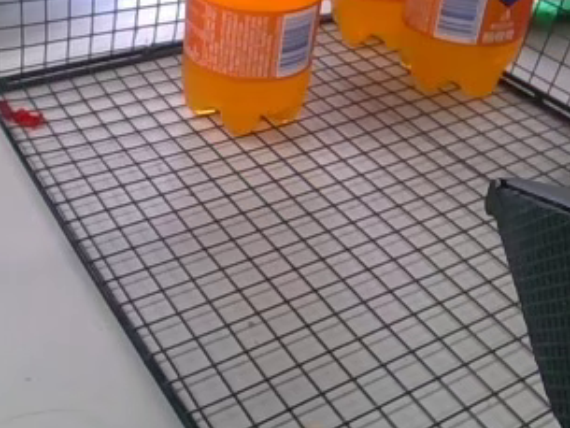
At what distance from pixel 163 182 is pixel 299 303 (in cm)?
9.3

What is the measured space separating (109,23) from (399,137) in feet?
0.648

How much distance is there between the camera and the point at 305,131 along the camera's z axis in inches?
15.12

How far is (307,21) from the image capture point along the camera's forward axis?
0.340m

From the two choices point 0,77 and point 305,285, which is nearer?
point 305,285

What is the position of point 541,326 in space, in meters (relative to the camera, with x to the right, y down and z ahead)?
(0.031, 0.014, 0.097)

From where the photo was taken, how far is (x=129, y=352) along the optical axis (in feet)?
0.860

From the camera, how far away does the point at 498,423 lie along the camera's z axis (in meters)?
0.260

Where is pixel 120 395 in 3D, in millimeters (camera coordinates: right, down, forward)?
(-56, 62, 249)

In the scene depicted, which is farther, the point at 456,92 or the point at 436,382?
the point at 456,92

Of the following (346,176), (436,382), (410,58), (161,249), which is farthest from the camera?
(410,58)

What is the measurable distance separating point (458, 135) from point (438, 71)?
0.040 metres

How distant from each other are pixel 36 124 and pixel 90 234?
9.3cm

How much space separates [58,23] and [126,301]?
238mm

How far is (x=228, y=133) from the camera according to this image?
37.6 cm

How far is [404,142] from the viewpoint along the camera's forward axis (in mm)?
383

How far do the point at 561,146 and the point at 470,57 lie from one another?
2.51 inches

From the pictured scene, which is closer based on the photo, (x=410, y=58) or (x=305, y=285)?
(x=305, y=285)

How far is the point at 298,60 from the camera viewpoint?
0.352 metres

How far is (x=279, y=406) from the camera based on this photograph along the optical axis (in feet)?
0.830

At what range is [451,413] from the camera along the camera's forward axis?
10.26 inches

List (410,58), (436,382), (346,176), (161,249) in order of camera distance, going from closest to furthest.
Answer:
1. (436,382)
2. (161,249)
3. (346,176)
4. (410,58)

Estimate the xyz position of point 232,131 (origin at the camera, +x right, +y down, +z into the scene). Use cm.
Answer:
(-2.7, -4.2, 37.2)
